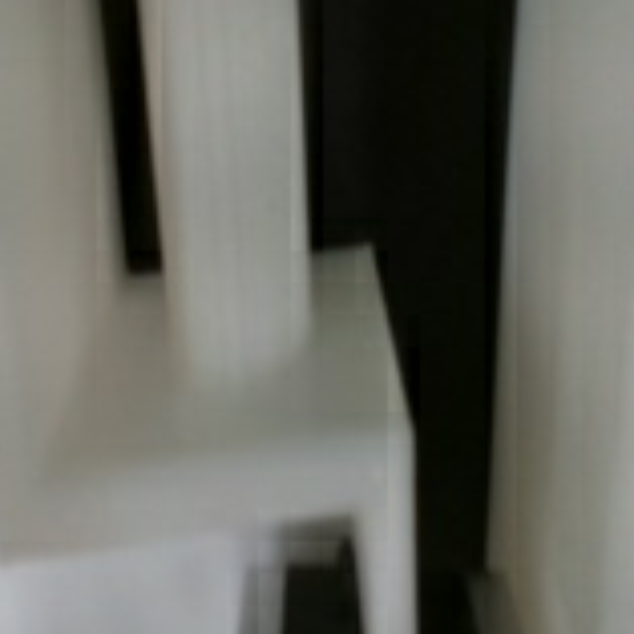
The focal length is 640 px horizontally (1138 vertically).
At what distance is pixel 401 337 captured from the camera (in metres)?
0.082

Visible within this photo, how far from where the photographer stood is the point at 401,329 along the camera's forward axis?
0.082 metres

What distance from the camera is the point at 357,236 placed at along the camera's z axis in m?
0.079

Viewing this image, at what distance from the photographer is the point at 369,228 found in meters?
0.079

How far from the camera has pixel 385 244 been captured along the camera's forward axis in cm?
7.9

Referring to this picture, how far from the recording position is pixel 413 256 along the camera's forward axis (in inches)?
3.14
